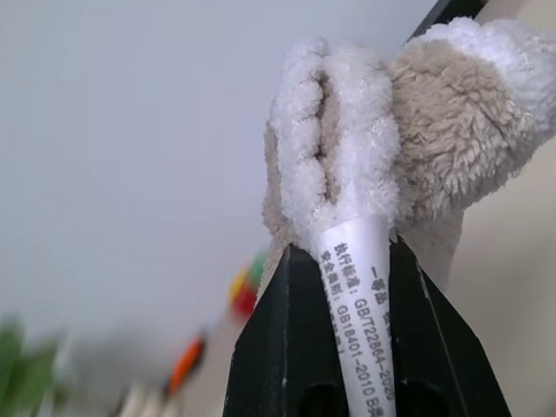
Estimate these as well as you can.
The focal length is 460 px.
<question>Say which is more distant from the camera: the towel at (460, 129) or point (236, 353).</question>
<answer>The towel at (460, 129), by depth.</answer>
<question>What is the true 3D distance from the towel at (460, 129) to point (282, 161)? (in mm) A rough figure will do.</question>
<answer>About 38 mm, straight-line.</answer>
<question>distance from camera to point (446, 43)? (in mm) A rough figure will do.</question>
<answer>Point (446, 43) sits about 103 mm away.</answer>
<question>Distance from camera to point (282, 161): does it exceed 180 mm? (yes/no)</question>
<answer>No</answer>
